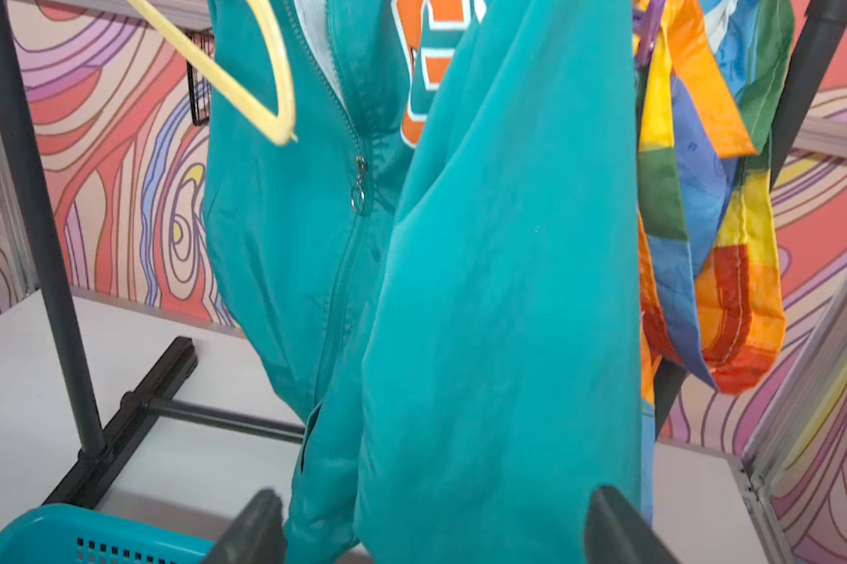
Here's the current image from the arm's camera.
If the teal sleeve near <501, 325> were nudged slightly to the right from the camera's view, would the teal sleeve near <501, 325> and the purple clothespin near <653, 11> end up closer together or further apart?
Closer together
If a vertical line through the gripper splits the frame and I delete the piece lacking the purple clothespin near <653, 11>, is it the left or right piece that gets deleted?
Left
